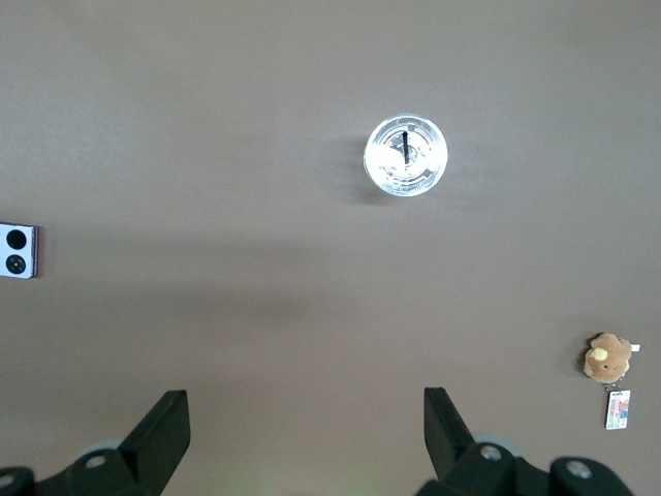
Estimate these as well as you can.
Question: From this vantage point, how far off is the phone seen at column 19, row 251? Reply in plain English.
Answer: From where the picture was taken, the phone seen at column 19, row 251 is about 62.9 cm away.

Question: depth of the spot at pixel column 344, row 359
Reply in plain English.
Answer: The camera sees the spot at pixel column 344, row 359 at a depth of 66.4 cm.

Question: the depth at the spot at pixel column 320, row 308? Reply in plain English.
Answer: Along the camera's viewing axis, the spot at pixel column 320, row 308 is 65.2 cm out.

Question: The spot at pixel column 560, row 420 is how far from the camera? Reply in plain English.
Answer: The spot at pixel column 560, row 420 sits 67.2 cm from the camera.

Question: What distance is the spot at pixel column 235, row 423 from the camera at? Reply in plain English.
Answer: The distance between the lens and the spot at pixel column 235, row 423 is 68.4 cm.

